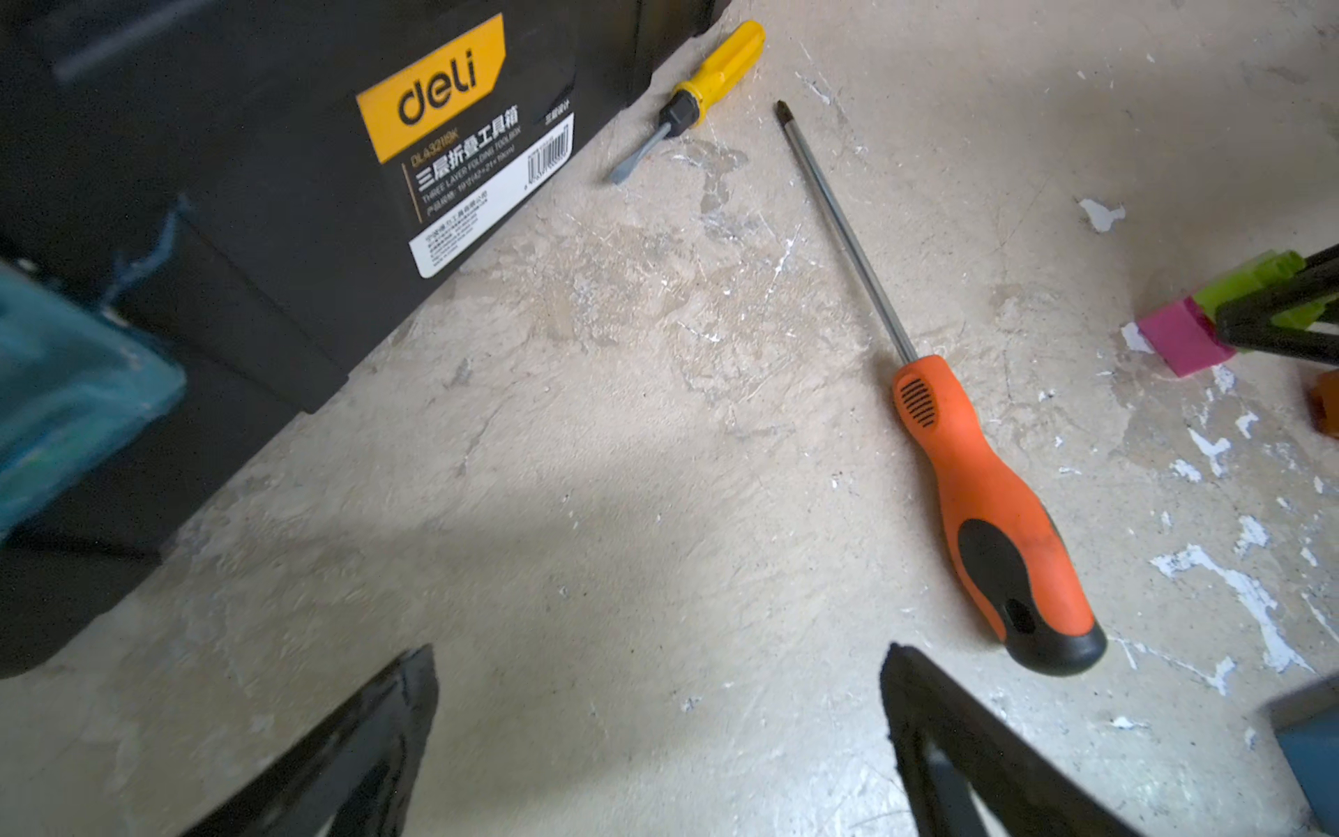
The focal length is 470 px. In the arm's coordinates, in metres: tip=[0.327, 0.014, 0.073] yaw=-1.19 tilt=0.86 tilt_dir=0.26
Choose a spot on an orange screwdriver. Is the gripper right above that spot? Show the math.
Orange screwdriver: at (1006, 547)
Going straight down, the gripper lands at: (639, 651)
Error right in the picture ≈ 0.121 m
Error up in the picture ≈ 0.029 m
Picture right, in the arm's axes = (cos(yaw), sin(yaw)) = (cos(-1.19), sin(-1.19)) = (0.372, -0.928)
Picture up, in the arm's axes = (-sin(yaw), cos(yaw)) = (0.928, 0.372)
Move = error right × picture right + error up × picture up = 0.121 × (0.372, -0.928) + 0.029 × (0.928, 0.372) = (0.072, -0.101) m
New position = tip + move = (0.327, 0.014) + (0.072, -0.101) = (0.399, -0.087) m
Distance to move = √(0.072² + (-0.101)²) = 0.124 m
Lined up (within 0.02 m)? 0.124 ≥ 0.02, so no
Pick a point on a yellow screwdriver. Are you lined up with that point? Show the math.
Yellow screwdriver: at (736, 54)
Going straight down, the gripper lands at: (639, 651)
Error right in the picture ≈ 0.044 m
Error up in the picture ≈ 0.255 m
Picture right, in the arm's axes = (cos(yaw), sin(yaw)) = (cos(-1.19), sin(-1.19)) = (0.372, -0.928)
Picture up, in the arm's axes = (-sin(yaw), cos(yaw)) = (0.928, 0.372)
Move = error right × picture right + error up × picture up = 0.044 × (0.372, -0.928) + 0.255 × (0.928, 0.372) = (0.253, 0.054) m
New position = tip + move = (0.327, 0.014) + (0.253, 0.054) = (0.580, 0.068) m
Distance to move = √(0.253² + 0.054²) = 0.259 m
Lined up (within 0.02 m)? 0.259 ≥ 0.02, so no
